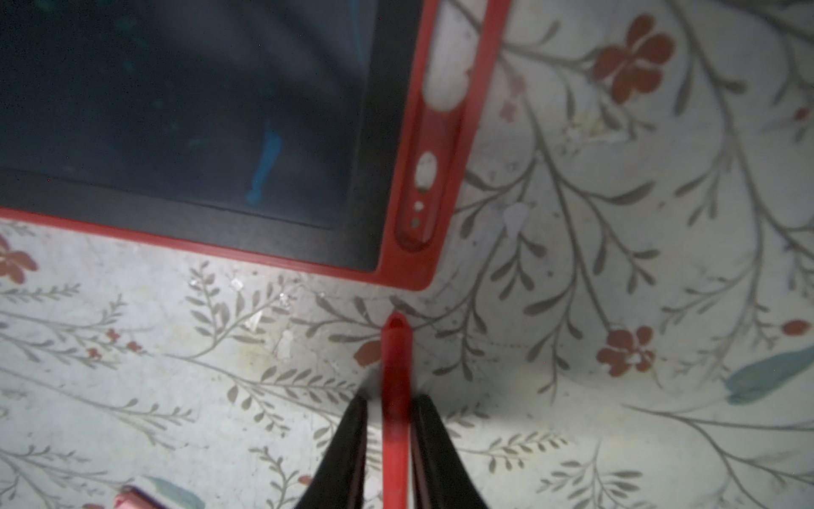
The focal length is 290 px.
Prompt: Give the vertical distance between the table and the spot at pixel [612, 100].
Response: 0.0 cm

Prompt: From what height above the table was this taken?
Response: 7.1 cm

